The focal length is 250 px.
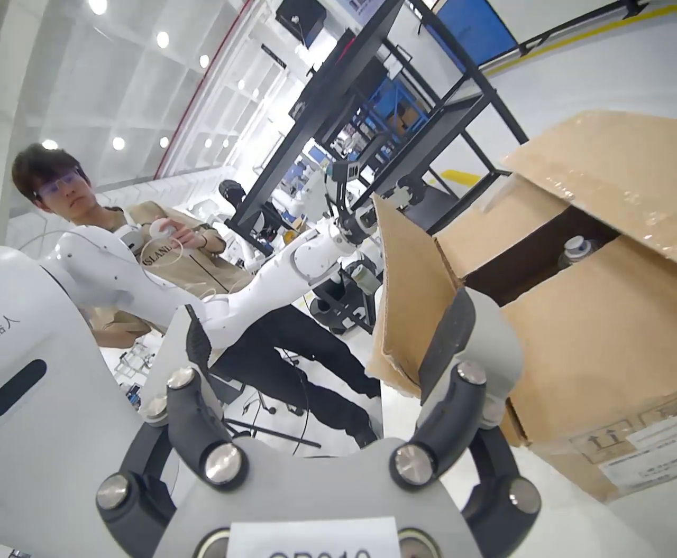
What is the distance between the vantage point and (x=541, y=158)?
0.27 meters

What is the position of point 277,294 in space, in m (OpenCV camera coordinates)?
(-0.120, 0.039, 0.579)

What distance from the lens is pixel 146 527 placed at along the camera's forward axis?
0.174 ft

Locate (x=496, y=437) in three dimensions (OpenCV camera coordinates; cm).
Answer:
(5.1, 4.9, 7.6)

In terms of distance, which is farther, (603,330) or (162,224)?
(162,224)

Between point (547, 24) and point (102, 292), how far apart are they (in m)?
3.52

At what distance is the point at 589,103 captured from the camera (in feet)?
4.12

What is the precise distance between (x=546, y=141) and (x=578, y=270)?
7.77 inches

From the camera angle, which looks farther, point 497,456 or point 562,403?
point 562,403

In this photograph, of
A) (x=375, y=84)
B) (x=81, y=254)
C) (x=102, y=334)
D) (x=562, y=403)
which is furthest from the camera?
(x=375, y=84)

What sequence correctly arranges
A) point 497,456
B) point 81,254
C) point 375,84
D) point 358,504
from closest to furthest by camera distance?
1. point 358,504
2. point 497,456
3. point 81,254
4. point 375,84

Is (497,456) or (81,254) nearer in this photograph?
(497,456)

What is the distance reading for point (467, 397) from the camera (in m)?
0.07

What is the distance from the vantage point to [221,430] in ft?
0.23

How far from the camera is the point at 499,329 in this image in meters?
0.08

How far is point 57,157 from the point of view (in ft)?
2.26

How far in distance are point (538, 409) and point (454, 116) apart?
0.80 m

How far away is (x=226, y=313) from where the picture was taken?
0.59 metres

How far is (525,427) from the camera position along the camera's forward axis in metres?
0.16

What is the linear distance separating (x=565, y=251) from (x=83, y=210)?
1174 millimetres

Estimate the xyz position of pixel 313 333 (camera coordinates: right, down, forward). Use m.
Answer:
(-0.069, 0.227, 1.041)

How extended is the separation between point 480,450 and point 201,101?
588.8cm

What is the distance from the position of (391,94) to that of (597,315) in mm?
3101
